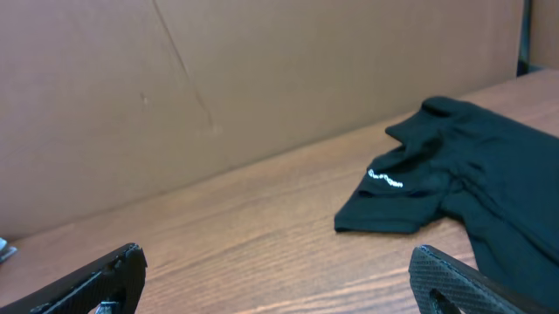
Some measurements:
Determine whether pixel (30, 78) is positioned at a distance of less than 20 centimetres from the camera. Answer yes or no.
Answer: no
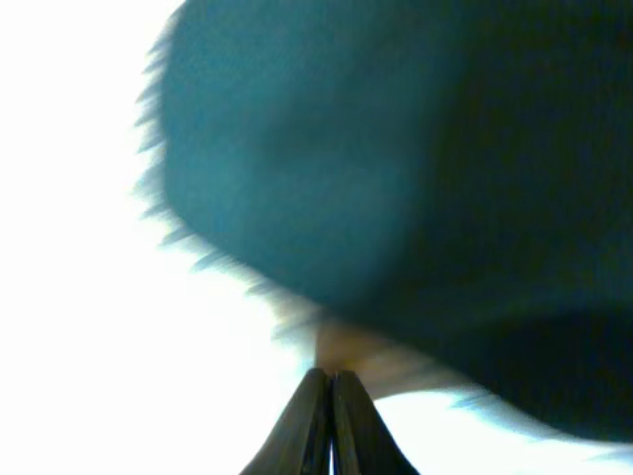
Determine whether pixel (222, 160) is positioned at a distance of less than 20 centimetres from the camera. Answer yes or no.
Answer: yes
